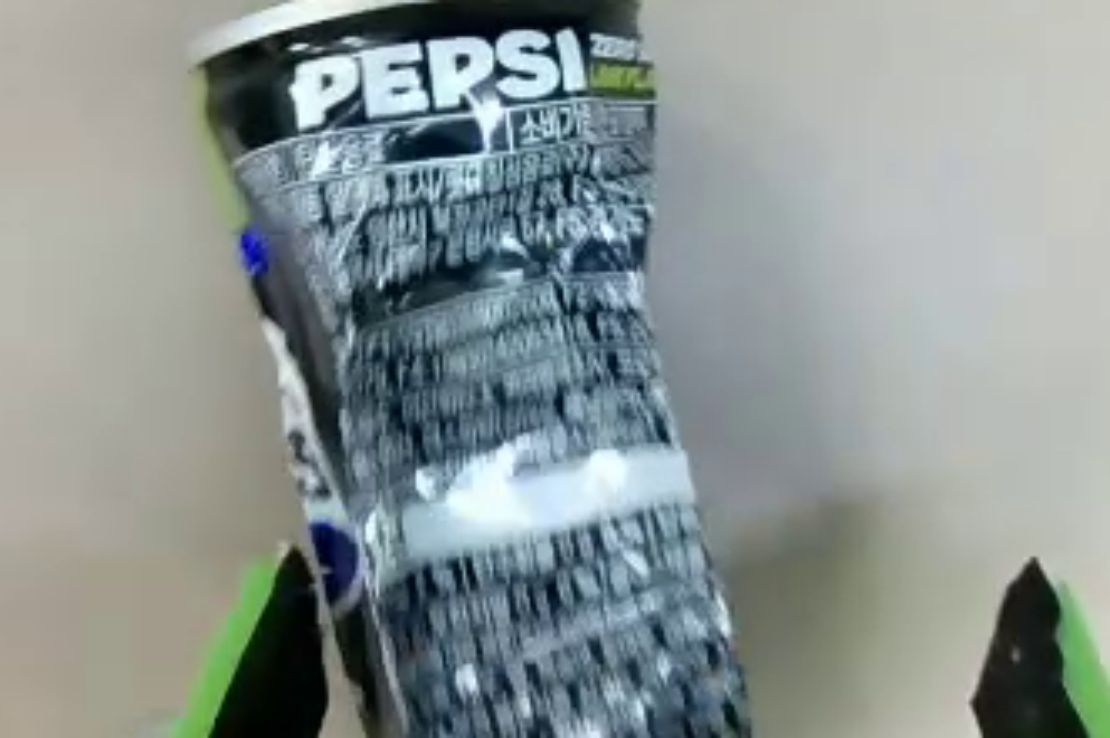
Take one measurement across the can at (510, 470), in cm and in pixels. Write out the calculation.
Physical span ~ 4.0 cm
Edge pixels: (307, 513), (675, 436)
Span in pixels = sqrt((675 - 307)**2 + (513 - 436)**2) = 376 px
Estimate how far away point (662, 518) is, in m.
0.127
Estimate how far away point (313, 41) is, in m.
0.108
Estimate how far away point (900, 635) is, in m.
0.172
